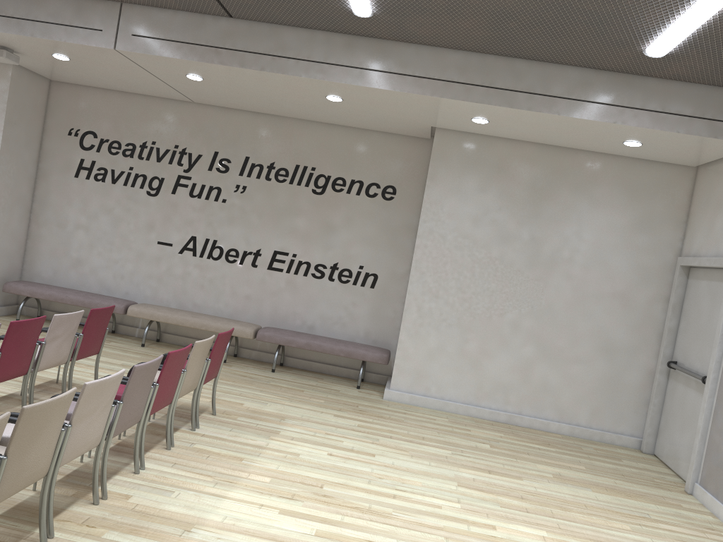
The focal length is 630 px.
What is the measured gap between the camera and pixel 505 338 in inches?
309

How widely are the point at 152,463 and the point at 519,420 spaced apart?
4.71 metres

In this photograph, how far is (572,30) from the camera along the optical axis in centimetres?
534

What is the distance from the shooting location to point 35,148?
9203 millimetres

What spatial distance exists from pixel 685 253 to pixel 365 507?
5.19 m

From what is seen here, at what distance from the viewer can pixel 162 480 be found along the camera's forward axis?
4.47 meters

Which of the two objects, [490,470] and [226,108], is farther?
[226,108]

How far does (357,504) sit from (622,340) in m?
4.55

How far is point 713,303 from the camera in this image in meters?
6.69

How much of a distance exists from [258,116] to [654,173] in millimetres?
5327

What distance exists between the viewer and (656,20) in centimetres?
486

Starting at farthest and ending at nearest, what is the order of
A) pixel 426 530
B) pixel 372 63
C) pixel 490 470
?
pixel 372 63 → pixel 490 470 → pixel 426 530

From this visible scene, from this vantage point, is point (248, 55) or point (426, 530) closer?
point (426, 530)

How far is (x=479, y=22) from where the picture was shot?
5.52 meters

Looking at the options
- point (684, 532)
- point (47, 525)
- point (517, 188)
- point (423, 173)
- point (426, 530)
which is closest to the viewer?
point (47, 525)

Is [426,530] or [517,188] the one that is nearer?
[426,530]

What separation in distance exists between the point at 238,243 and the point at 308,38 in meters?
3.49

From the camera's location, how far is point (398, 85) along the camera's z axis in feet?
21.0

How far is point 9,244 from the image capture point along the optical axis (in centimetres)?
900

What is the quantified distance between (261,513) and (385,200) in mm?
5387

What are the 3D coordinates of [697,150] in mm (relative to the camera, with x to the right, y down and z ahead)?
(3594, -1295, 6703)

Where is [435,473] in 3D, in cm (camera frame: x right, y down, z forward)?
(66, 180, 558)

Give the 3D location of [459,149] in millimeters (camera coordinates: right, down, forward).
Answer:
(1227, -1526, 7854)
